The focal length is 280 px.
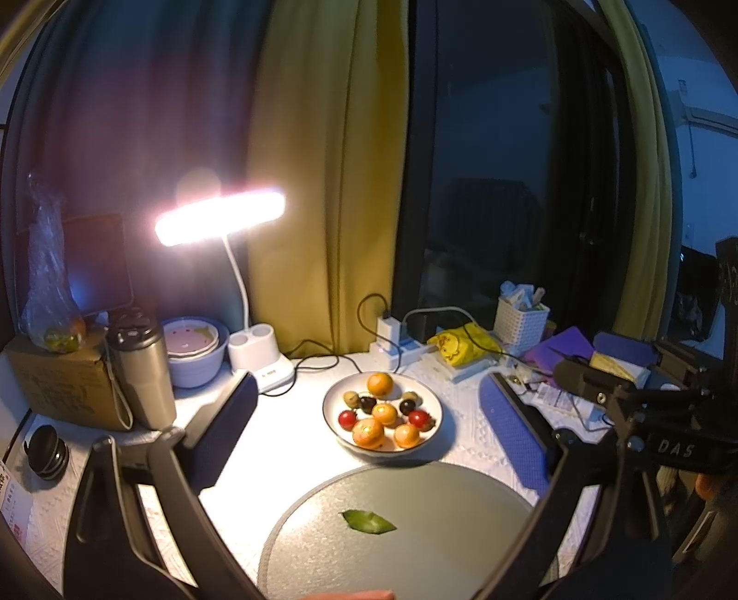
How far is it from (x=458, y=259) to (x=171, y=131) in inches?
27.24

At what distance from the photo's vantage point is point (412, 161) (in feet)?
1.75

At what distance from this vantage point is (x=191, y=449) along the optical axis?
0.202 feet

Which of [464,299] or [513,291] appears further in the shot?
[464,299]

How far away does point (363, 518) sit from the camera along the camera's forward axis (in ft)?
0.79

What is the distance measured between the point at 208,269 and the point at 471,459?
0.51 m

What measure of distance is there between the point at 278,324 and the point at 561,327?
1125 millimetres

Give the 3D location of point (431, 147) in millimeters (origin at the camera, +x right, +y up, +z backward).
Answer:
(140, 325, -535)

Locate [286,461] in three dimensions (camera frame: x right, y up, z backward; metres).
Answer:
(-0.105, -0.212, -0.312)

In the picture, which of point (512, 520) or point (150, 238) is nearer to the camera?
point (512, 520)

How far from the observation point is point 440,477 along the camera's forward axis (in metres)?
0.30

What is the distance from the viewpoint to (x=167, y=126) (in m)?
0.32

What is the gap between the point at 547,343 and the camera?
21.44 inches

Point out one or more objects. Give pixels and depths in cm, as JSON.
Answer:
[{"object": "green leaf", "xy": [368, 523], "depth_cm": 23.4}, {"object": "white plate", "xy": [427, 441], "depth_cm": 33.1}, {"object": "round grey mat", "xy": [415, 536], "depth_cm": 21.9}, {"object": "lit desk lamp", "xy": [222, 222], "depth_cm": 28.8}]

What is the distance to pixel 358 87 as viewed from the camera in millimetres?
361

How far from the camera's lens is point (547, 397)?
1.374 feet

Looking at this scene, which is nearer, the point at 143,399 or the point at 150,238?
the point at 143,399

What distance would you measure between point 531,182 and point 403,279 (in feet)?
1.82
